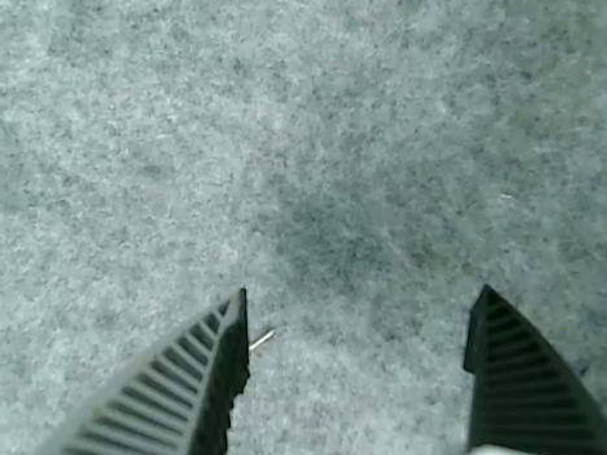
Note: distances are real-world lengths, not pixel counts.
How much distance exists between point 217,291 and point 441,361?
6.2 centimetres

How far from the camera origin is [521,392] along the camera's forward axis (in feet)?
0.300

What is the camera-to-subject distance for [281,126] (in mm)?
150

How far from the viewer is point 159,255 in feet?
0.506

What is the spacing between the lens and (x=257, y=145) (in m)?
0.150

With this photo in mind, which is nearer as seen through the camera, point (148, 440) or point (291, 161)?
point (148, 440)

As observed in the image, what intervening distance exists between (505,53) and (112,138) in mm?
103

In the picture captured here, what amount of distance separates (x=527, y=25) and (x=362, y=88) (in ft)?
0.146

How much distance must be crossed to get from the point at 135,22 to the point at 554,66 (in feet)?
0.352

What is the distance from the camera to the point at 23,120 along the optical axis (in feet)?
0.496

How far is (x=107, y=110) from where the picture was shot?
0.493 feet

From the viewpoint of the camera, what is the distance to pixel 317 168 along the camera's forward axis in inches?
5.93

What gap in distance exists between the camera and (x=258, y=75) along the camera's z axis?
0.487 feet

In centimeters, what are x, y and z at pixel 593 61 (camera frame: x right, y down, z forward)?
(7.4, -4.2, 14.6)

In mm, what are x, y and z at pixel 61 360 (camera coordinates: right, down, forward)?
(-65, 35, 158)

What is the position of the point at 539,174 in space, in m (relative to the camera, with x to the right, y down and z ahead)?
(0.061, -0.014, 0.149)

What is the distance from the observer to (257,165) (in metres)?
0.151

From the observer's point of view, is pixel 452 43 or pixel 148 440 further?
pixel 452 43

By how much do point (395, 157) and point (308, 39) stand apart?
38mm
